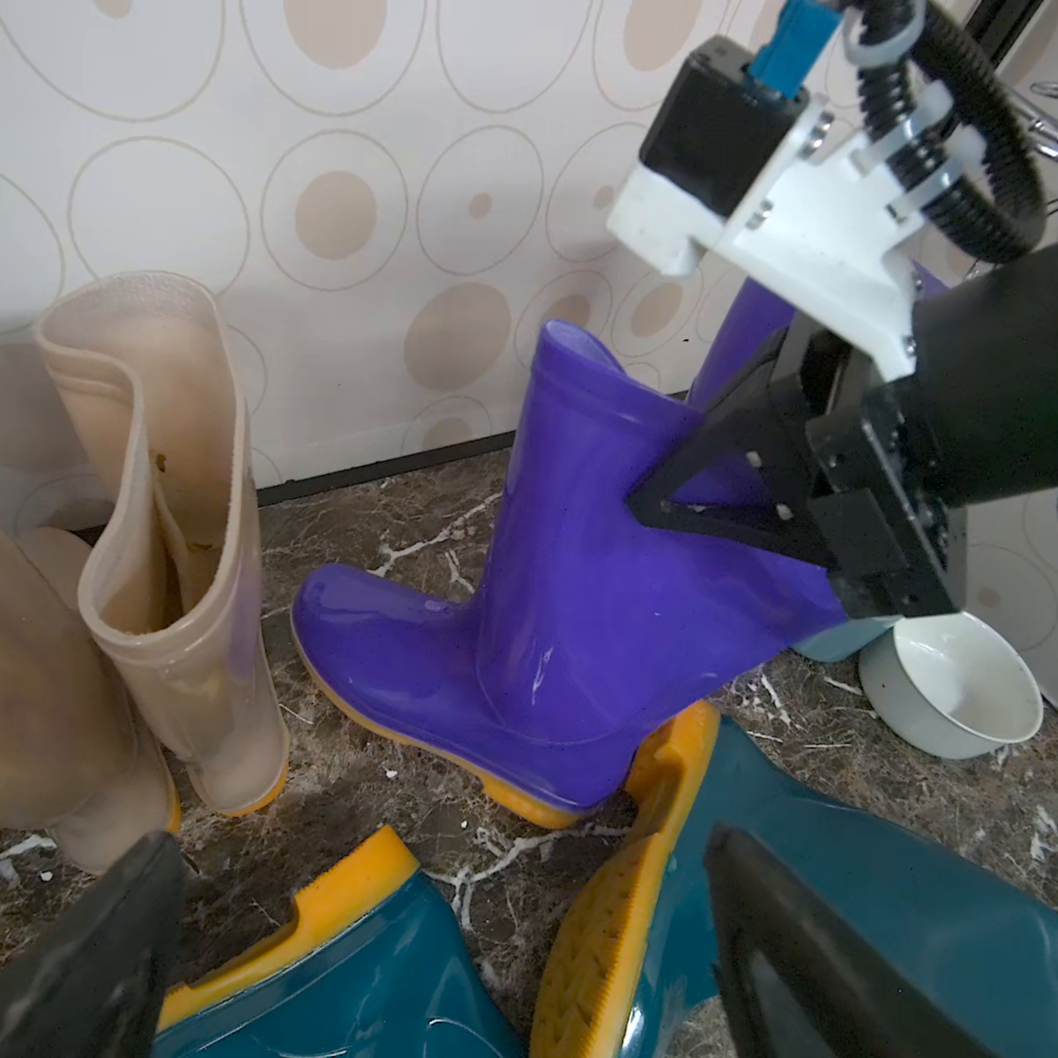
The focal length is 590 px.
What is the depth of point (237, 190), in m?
0.372
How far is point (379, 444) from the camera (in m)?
0.587
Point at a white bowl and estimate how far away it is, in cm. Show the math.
Pixel: (945, 681)
Endpoints: (897, 733), (1008, 644)
Apparent size = sqrt((1008 - 897)^2 + (733 - 644)^2) = 142 px
Real size: about 11.8 cm
Depth = focal length * real size / apparent size = 590 * 11.8 / 142 = 49.0 cm
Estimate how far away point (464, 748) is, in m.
0.360
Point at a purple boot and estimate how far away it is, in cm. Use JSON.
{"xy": [616, 619], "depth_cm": 27.2}
